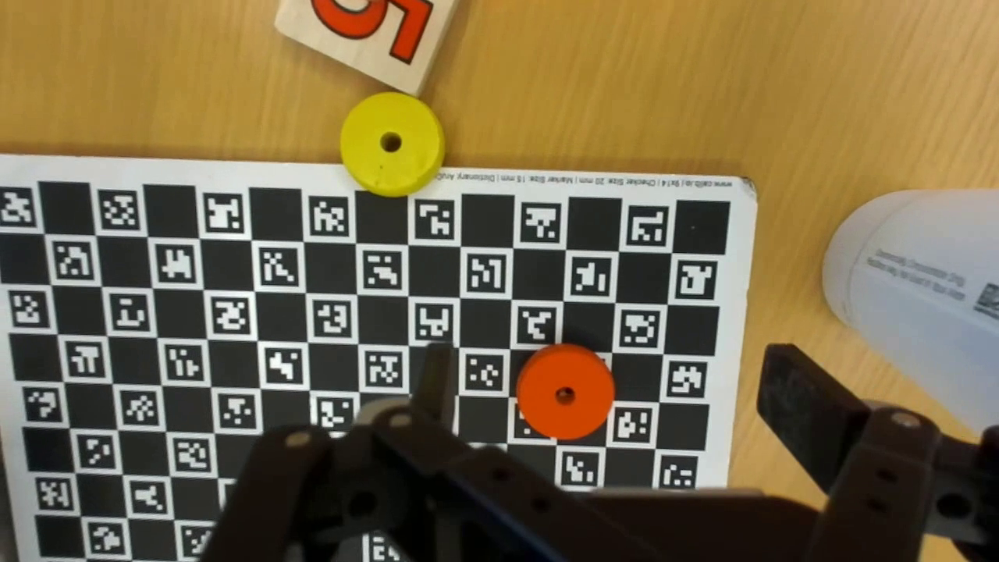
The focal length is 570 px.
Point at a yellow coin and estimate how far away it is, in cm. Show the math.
Position in the image: (393, 131)
Opposite edges: (361, 102), (423, 185)
Span in the image = sqrt((423 - 361)**2 + (185 - 102)**2) = 104 px
Real span ~ 3.7 cm
Depth = focal length * real span / span in the image = 570 * 3.7 / 104 = 20.3 cm
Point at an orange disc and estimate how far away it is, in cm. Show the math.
Position in the image: (567, 381)
Opposite edges: (519, 378), (611, 405)
Span in the image = sqrt((611 - 519)**2 + (405 - 378)**2) = 96 px
Real span ~ 3.6 cm
Depth = focal length * real span / span in the image = 570 * 3.6 / 96 = 21.4 cm
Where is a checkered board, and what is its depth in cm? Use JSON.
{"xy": [234, 293], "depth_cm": 22.2}
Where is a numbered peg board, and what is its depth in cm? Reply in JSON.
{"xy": [379, 36], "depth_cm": 19.6}
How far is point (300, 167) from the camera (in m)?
0.212
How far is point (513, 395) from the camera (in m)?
0.228
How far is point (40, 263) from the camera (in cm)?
22.2
